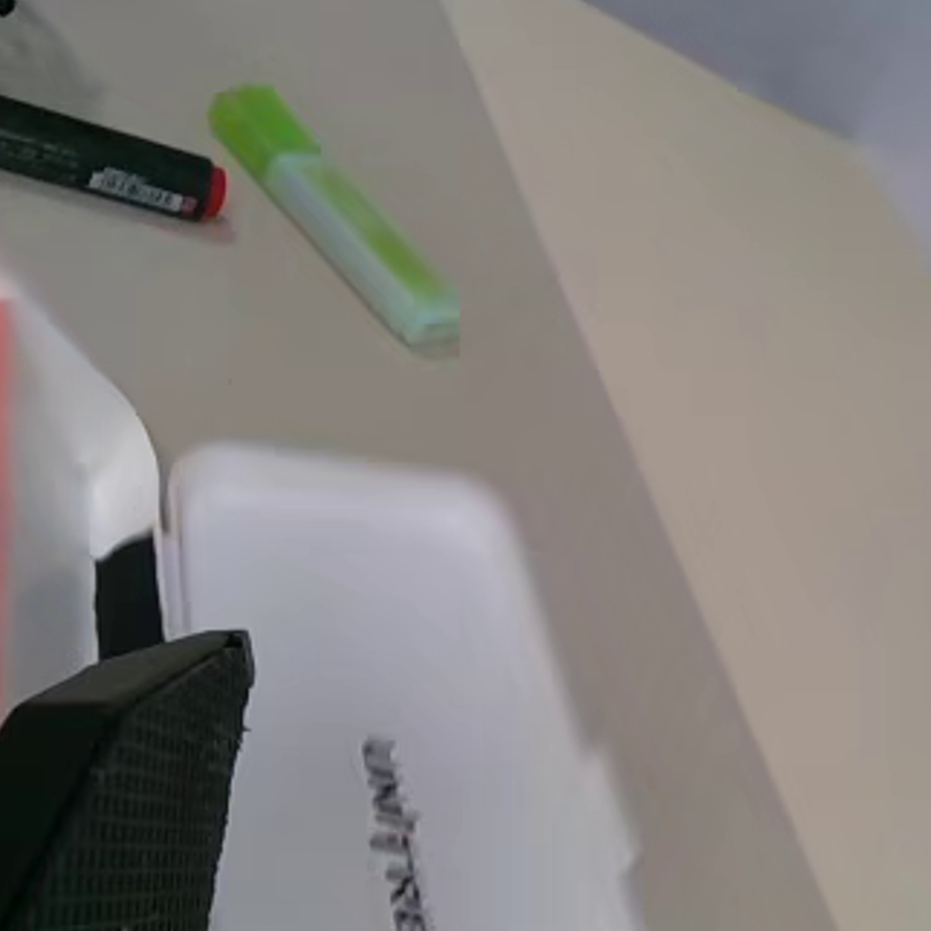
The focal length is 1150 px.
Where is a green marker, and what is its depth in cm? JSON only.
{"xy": [252, 122], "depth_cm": 37.1}
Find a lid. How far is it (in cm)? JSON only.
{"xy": [414, 831], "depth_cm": 23.9}
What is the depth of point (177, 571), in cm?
24.7
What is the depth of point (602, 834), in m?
0.274
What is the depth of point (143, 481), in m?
0.244
